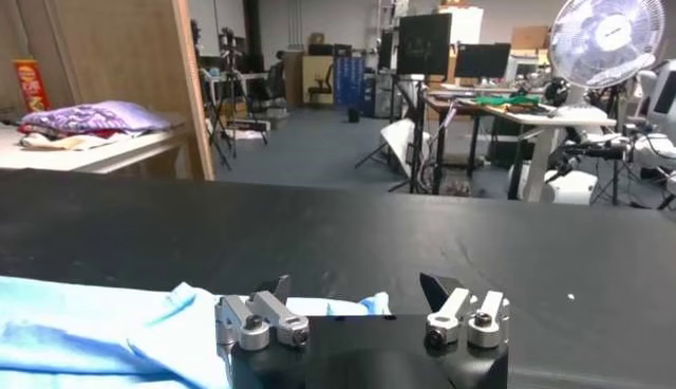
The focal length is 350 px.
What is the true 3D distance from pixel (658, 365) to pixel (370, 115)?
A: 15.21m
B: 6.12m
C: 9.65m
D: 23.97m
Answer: B
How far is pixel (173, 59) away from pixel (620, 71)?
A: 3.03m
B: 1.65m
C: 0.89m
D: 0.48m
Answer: B
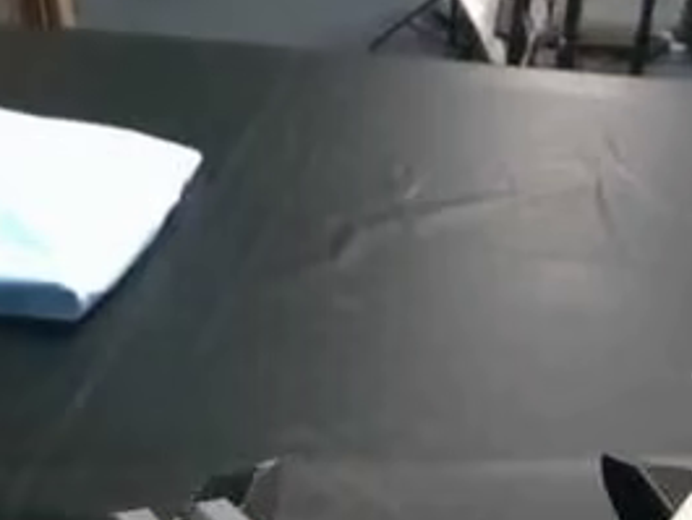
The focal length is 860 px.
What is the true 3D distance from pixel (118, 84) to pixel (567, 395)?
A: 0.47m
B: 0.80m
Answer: A
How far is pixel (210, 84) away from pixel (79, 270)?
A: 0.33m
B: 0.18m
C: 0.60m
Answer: A
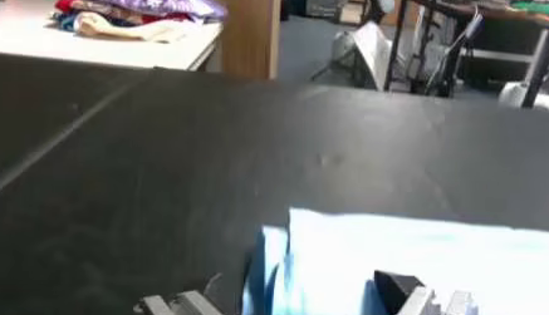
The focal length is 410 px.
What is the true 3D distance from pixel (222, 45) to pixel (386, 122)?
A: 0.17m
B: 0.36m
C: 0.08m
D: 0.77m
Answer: D
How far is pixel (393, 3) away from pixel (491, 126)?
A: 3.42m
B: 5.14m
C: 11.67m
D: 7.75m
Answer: A
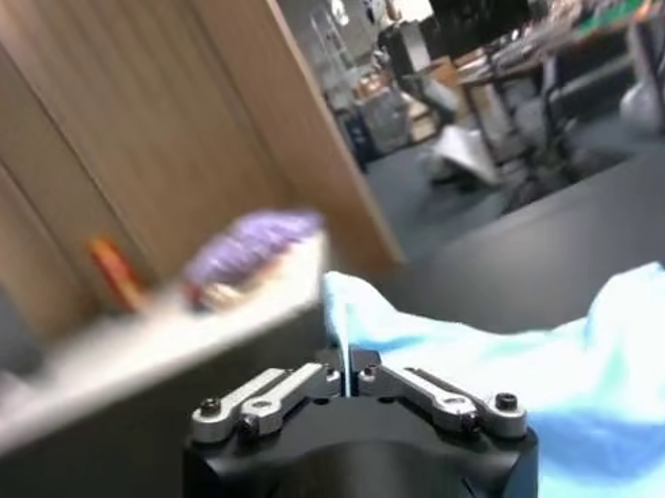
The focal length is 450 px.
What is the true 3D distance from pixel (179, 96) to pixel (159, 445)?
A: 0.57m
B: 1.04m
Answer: B
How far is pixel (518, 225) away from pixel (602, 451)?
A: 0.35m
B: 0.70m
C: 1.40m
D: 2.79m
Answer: A
